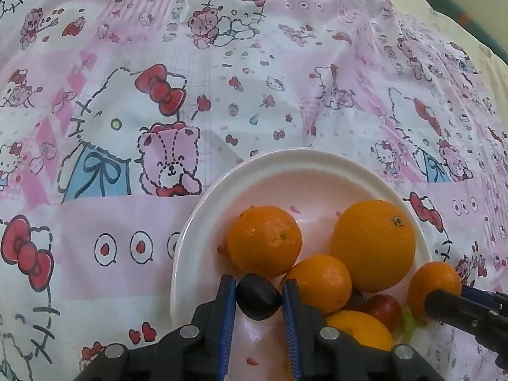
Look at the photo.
**Is the dark grape at column 258, row 297 less than 5cm wide? Answer in JSON.**
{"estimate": true}

**which way does the white plate at column 199, row 222 need to move to get to the red grape at column 382, row 307? left or right? Answer in JSON.**
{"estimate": "right"}

**The red grape at column 382, row 307 is fixed in place; which horizontal direction should the dark grape at column 258, row 297 be shifted to reach it? Answer in JSON.**
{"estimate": "right"}

**For moving the red grape at column 382, row 307 to the white plate at column 199, row 222, state the direction in the image: up or down. Answer in JSON.**
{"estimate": "up"}

